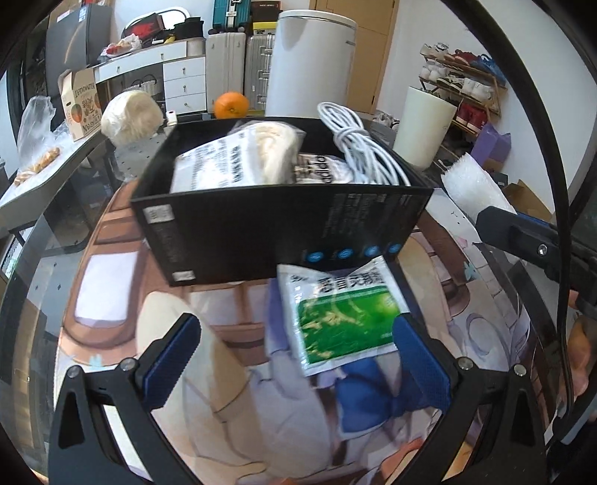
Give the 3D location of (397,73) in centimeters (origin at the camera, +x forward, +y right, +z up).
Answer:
(169.9, 103.9, 181.3)

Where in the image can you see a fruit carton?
(84, 103)

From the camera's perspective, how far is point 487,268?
7.57 inches

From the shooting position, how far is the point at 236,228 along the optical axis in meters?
0.12

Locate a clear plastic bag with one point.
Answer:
(36,127)

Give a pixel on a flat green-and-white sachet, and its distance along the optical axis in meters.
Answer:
(341, 317), 0.133 meters

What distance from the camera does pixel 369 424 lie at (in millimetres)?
97

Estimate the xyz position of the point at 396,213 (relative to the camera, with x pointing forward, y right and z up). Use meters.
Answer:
(0.135, 0.063, 0.022)

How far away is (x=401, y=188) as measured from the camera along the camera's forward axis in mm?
120

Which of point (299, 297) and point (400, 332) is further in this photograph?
point (299, 297)

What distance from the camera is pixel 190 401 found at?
9.5 centimetres

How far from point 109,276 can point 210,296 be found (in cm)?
9.1

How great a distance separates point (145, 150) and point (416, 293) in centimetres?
40.4

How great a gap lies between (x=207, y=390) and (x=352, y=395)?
0.268ft

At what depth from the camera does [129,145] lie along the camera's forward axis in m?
0.29

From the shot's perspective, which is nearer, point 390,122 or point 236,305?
point 236,305

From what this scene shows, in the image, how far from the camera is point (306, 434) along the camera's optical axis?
92 millimetres

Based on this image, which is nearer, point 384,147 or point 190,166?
point 190,166

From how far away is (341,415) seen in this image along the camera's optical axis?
10.0 cm

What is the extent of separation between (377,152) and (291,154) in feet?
0.21
